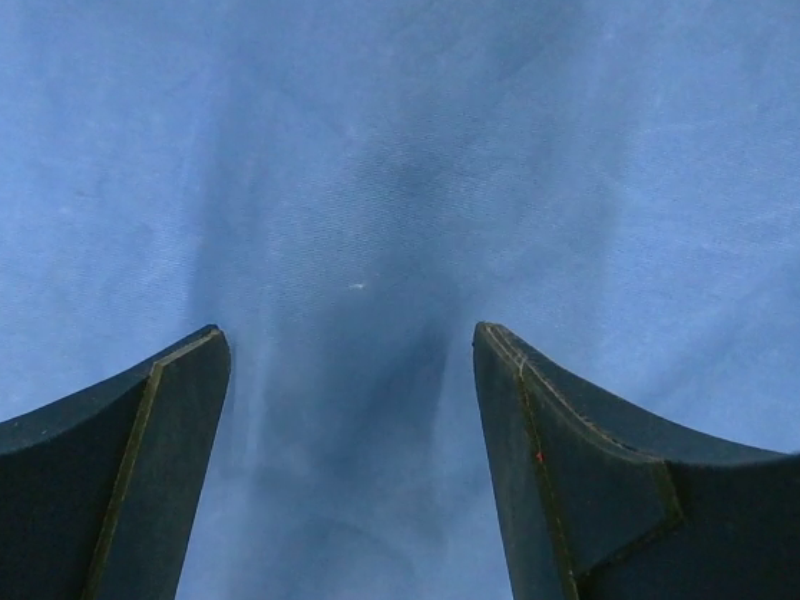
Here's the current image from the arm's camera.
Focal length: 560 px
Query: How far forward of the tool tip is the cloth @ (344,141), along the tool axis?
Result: roughly 55 millimeters
